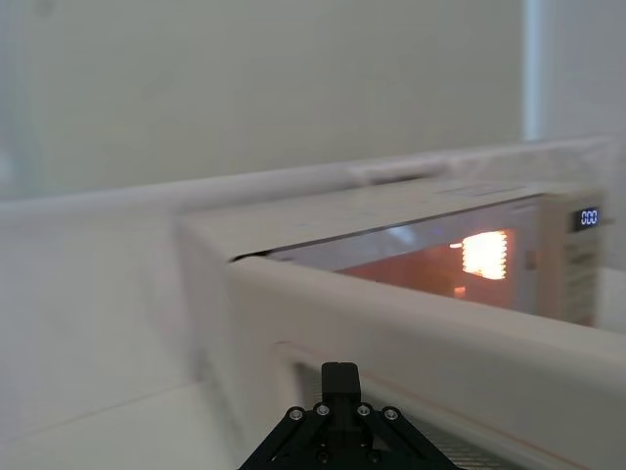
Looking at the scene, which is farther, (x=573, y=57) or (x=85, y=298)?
(x=573, y=57)

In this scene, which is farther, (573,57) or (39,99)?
(573,57)

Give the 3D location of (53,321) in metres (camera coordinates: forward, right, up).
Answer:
(0.483, -0.331, -0.109)

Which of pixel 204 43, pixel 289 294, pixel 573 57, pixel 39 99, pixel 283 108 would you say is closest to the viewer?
pixel 289 294

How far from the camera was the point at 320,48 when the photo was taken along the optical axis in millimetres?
706

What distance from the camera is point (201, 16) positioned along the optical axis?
60.4 cm

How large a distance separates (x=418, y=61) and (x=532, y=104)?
1.330ft

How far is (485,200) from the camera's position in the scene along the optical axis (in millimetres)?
397

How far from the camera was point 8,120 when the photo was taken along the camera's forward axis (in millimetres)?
514

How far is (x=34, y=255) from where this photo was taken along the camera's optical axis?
1.515 ft

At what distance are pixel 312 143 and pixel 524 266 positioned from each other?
1.439ft

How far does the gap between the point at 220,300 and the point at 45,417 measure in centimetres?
38.0

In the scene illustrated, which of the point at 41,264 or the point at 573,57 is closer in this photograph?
the point at 41,264

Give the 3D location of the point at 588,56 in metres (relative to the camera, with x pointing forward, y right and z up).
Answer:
(0.900, 0.637, 0.419)

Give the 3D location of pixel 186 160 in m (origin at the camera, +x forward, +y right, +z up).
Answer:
(0.622, -0.209, 0.121)

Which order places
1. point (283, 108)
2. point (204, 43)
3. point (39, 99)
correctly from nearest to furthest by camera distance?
1. point (39, 99)
2. point (204, 43)
3. point (283, 108)

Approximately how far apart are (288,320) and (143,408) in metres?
0.42

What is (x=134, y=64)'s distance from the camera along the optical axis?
57.0cm

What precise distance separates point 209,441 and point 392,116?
2.181 ft

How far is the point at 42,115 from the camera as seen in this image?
53.0 cm

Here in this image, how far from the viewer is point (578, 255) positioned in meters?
0.43

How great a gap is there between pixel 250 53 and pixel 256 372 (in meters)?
0.56

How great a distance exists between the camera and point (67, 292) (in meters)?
0.48
